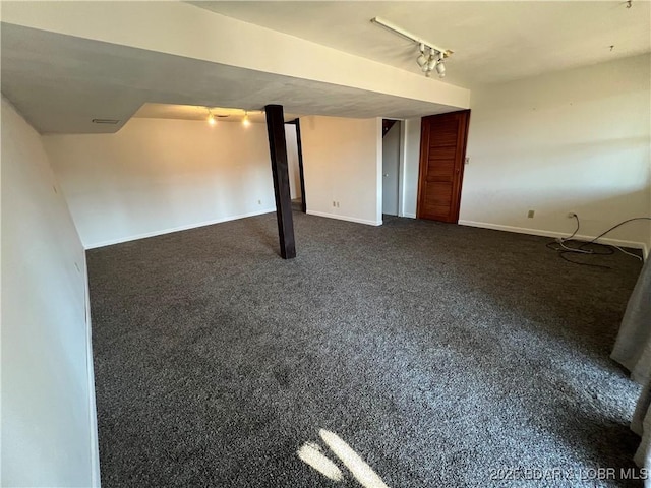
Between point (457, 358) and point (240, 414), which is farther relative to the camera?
point (457, 358)

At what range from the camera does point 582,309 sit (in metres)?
2.34

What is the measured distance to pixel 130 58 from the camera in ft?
5.27

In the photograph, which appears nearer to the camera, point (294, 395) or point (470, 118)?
point (294, 395)

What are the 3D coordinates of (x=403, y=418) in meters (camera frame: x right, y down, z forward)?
(0.43, 0.96, 1.47)

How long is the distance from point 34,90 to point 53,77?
471 millimetres

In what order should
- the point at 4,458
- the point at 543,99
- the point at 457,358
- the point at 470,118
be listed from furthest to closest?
the point at 470,118, the point at 543,99, the point at 457,358, the point at 4,458

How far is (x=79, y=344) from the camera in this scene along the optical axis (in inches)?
72.9

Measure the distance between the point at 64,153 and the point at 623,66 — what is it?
8086mm

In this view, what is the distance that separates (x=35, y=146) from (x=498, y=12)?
15.7 ft

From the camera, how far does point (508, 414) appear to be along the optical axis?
1466 millimetres

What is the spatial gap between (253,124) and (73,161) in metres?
3.55

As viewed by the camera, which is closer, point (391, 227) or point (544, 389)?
point (544, 389)

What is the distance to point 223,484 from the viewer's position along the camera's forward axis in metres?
1.22

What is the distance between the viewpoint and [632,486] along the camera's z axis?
3.72 ft

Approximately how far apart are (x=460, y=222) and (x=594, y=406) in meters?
4.04

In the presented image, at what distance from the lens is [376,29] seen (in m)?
2.07

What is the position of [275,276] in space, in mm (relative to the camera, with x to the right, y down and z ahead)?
(-634, 403, 3354)

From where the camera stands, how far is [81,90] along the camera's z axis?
2.10m

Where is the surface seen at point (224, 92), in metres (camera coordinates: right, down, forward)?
(-0.95, -1.42, 2.49)

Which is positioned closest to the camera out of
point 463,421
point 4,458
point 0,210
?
point 4,458

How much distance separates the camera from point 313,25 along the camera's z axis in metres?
1.96

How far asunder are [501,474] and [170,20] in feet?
9.61
